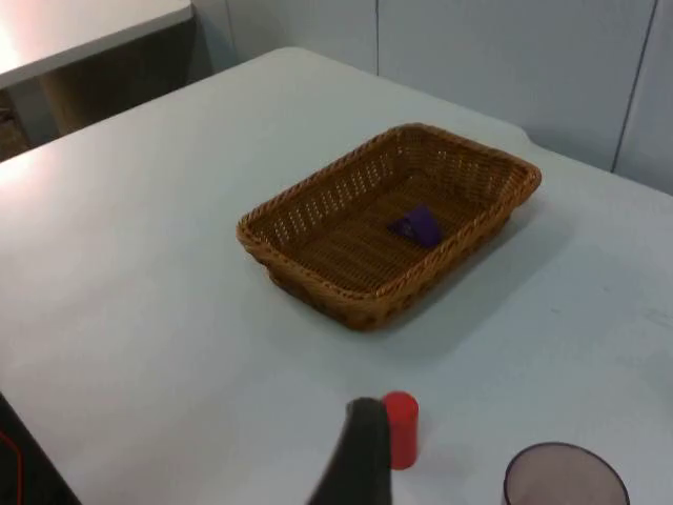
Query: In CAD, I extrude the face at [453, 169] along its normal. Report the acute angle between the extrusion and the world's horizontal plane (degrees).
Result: 15
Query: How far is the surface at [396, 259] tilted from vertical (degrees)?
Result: 90
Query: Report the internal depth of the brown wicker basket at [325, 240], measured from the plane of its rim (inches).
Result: 2
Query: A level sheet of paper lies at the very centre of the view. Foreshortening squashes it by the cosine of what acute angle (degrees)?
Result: 51
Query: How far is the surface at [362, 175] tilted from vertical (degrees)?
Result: 14
